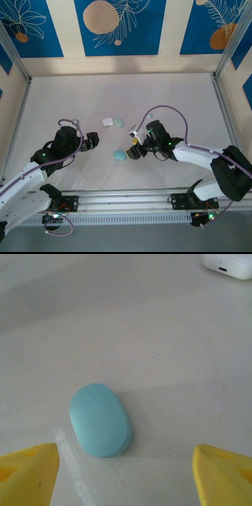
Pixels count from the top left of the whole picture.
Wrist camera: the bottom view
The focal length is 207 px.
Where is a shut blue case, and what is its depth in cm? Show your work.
Pixel: (99, 419)
Edge pixels: (85, 386), (115, 455)
Span in pixels = √((115 − 85)² + (455 − 386)²) = 75 px
Real span ≈ 6.0 cm
Depth = focal length × real span ÷ span in pixels = 207 × 6.0 ÷ 75 = 16.6 cm
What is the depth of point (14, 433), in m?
0.200
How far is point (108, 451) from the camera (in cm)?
14.4
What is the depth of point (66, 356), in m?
0.218
